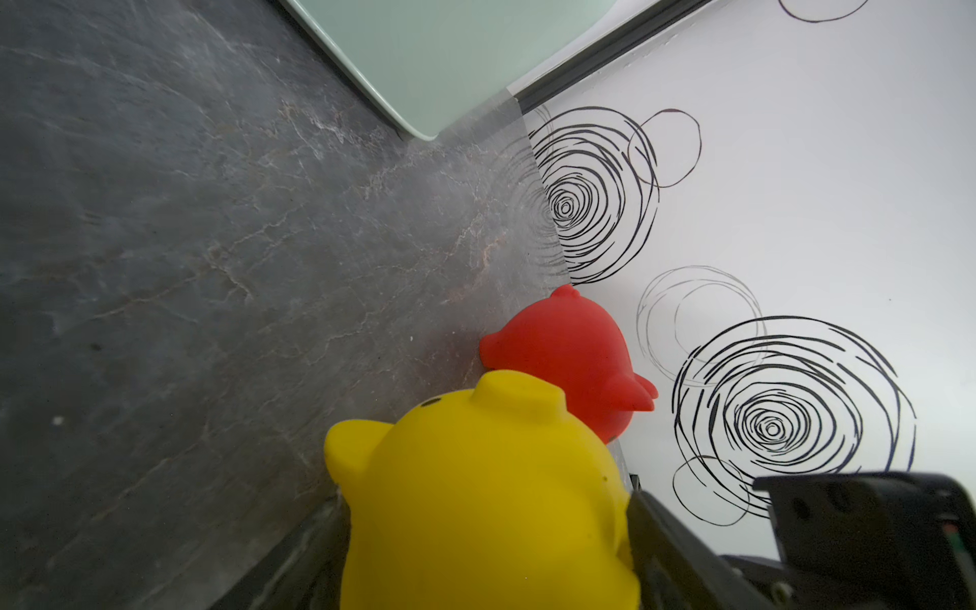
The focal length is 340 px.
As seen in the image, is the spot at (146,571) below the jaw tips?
yes
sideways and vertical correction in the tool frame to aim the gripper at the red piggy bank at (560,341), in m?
0.053 m to the right, then 0.039 m down
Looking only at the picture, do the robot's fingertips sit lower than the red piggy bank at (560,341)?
yes
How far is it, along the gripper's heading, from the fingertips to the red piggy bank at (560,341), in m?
0.140 m
